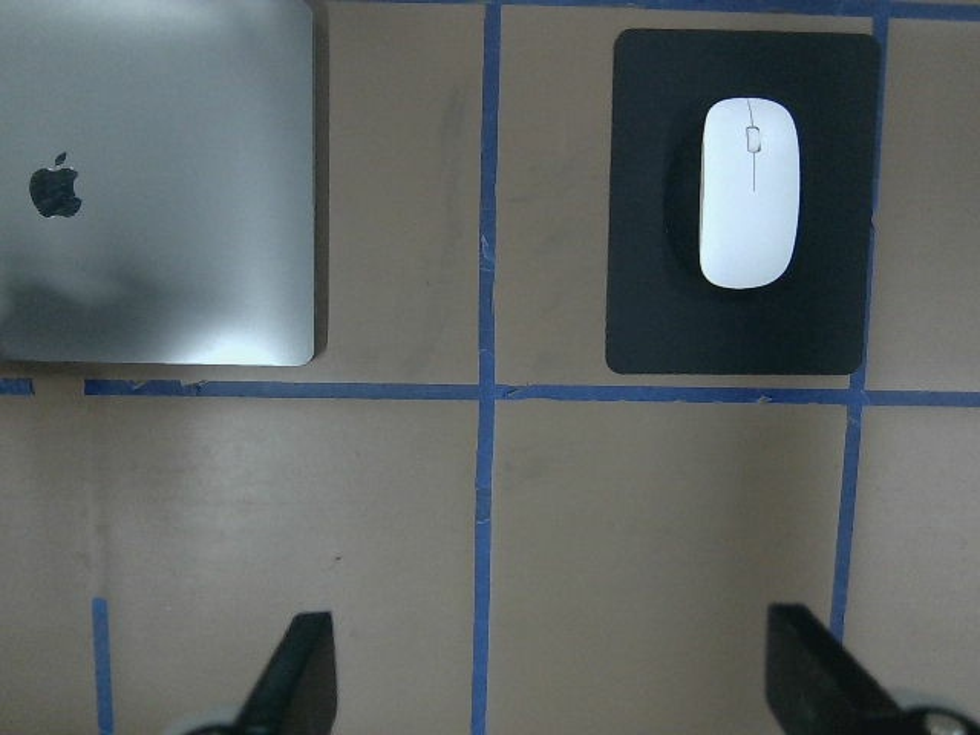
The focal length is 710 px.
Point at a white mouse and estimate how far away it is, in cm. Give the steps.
Position in the image: (751, 146)
Edges: (749, 98), (749, 287)
Span in the image = 287 - 98 = 189 px
Real span ≈ 11.0 cm
Distance from the camera = focal length × real span / span in the image = 710 × 11.0 / 189 = 41.3 cm
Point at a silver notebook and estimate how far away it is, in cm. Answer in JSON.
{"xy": [158, 115], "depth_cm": 41.8}
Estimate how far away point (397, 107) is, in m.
0.428
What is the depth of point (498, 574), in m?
0.465
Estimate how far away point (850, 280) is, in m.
0.447
